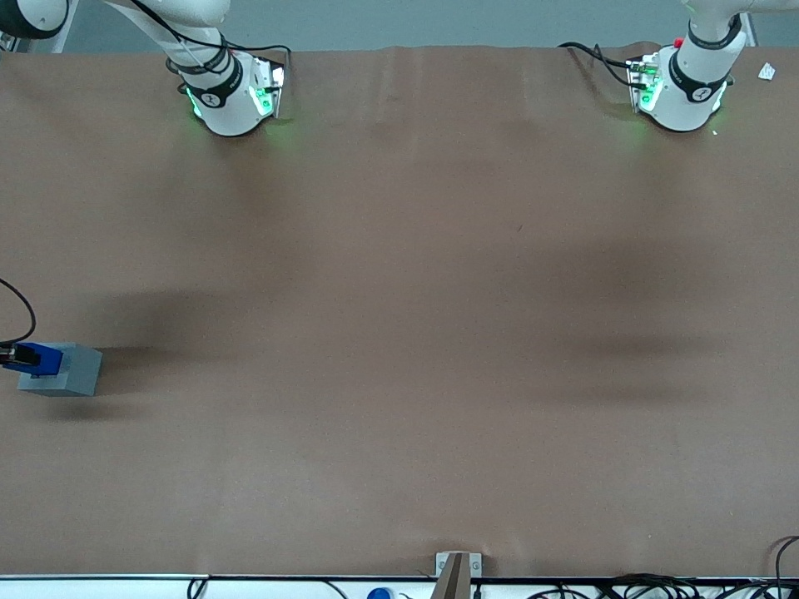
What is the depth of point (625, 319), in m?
1.12
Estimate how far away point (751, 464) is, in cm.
101.2
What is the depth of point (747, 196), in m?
1.22
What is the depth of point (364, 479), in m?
1.02
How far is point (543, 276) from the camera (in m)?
1.15
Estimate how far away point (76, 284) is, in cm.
117.1
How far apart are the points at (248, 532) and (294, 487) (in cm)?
10.8
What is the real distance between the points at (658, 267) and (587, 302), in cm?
16.7
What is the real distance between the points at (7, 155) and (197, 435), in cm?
85.2
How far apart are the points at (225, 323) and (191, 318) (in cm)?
7.5
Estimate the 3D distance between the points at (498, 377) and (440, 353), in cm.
12.4
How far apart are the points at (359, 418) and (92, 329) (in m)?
0.59
